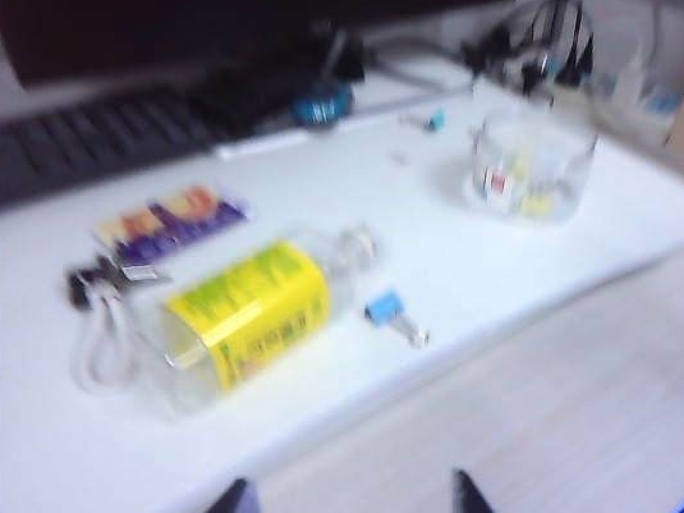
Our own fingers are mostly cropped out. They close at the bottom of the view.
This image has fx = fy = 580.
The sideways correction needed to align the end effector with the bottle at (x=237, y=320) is nine centimetres to the left.
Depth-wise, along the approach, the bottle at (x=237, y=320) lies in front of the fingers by twenty centimetres.
